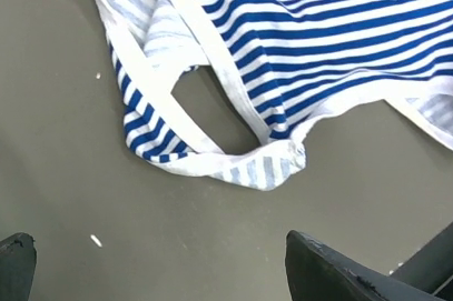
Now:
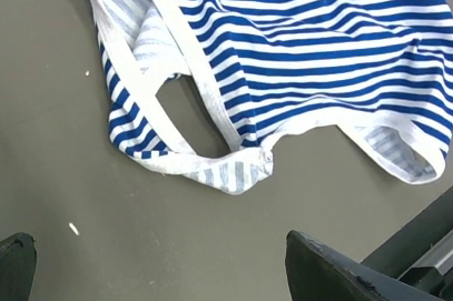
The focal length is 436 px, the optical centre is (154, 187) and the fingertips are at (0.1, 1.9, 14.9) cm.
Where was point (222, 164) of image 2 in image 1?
[249, 161]
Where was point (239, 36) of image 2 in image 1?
[260, 15]
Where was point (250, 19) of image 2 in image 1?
out of view
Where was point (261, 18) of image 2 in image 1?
out of view
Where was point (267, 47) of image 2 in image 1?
[293, 24]
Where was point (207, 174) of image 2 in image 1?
[233, 173]
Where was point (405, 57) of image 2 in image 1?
out of view
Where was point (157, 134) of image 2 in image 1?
[176, 134]
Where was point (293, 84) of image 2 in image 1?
[326, 62]
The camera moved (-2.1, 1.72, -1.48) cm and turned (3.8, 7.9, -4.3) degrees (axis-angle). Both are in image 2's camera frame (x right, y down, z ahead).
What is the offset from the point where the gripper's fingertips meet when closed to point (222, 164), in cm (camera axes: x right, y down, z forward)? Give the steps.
In image 1: (249, 161)
Lens distortion: small
Corrected for the turn = (249, 161) rotated by (-3.8, -7.9, 4.3) degrees = (188, 195)
Disparity in x = 188 - 222 = -34 px
Pixels from centre = 188 - 154 = 34 px
Depth = (focal length * move right - pixels from centre * move ahead) / disparity = (436 * (-2.1) - 34 * (-1.48)) / (-34) = (-915.6 - (-50.32)) / (-34) = -865.28 / (-34) = 25.4 cm
Right of the camera = (x - centre x) * depth / focal length = (222 - 154) * 25.4 / 436 = 4.0 cm
Down from the camera = (y - centre y) * depth / focal length = (164 - 187) * 25.4 / 436 = -1.3 cm
Offset = (right, down, depth) - fingertips = (4.0, -1.3, 25.4) - (0.1, 1.9, 14.9) = (3.9, -3.2, 10.5) cm
If I closed now, would that point be between the fingertips? no
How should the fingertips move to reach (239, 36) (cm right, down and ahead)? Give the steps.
In image 1: (260, 15)
Lens distortion: small
Corrected for the turn = (260, 15) rotated by (-3.8, -7.9, 4.3) degrees = (207, 57)
Disparity in x = 207 - 239 = -32 px
Pixels from centre = 207 - 154 = 53 px
Depth = (focal length * move right - pixels from centre * move ahead) / disparity = (436 * (-2.1) - 53 * (-1.48)) / (-32) = (-915.6 - (-78.44)) / (-32) = -837.16 / (-32) = 26.2 cm
Right of the camera = (x - centre x) * depth / focal length = (239 - 154) * 26.2 / 436 = 5.1 cm
Down from the camera = (y - centre y) * depth / focal length = (36 - 187) * 26.2 / 436 = -9.1 cm
Offset = (right, down, depth) - fingertips = (5.1, -9.1, 26.2) - (0.1, 1.9, 14.9) = (5.0, -11.0, 11.3) cm
If I closed now, would that point be between the fingertips? no
